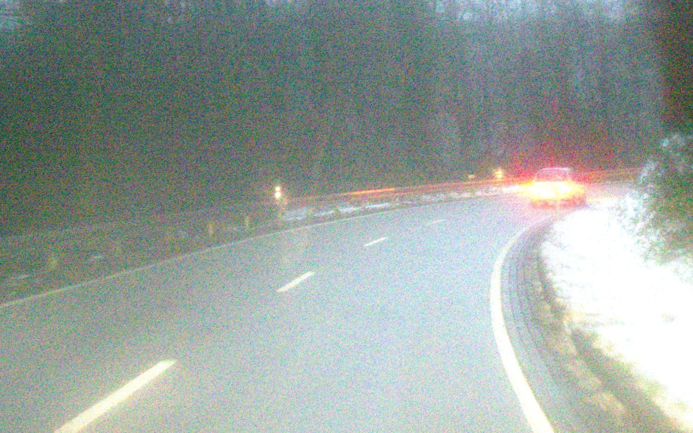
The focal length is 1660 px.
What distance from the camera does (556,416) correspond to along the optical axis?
431 inches

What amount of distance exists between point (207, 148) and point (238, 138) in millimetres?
3407

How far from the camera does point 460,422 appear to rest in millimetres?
10706

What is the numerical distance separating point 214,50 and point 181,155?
4329 millimetres

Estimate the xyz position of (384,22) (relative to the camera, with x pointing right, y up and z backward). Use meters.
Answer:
(1.52, 7.75, -66.61)

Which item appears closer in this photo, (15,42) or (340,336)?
(340,336)

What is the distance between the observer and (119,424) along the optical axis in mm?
10612

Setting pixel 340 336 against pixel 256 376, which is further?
pixel 340 336

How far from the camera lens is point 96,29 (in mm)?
38475

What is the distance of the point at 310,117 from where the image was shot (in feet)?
216

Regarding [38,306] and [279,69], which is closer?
[38,306]

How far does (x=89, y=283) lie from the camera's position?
24.5 meters

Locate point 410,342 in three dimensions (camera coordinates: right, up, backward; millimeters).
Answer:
(601, -1170, -15523)

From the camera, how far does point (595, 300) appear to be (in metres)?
18.5

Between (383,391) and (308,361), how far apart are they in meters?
2.23

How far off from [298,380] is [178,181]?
34.1m

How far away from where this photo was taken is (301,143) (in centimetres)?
5871

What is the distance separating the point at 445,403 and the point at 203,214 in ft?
131

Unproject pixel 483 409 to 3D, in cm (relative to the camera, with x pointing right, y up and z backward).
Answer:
(92, -129, -1120)

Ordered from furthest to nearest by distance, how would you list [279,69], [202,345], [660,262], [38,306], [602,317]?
1. [279,69]
2. [660,262]
3. [38,306]
4. [602,317]
5. [202,345]

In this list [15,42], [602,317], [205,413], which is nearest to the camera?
[205,413]

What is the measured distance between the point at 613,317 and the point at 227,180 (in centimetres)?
3546

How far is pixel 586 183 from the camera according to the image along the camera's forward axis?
58941 mm
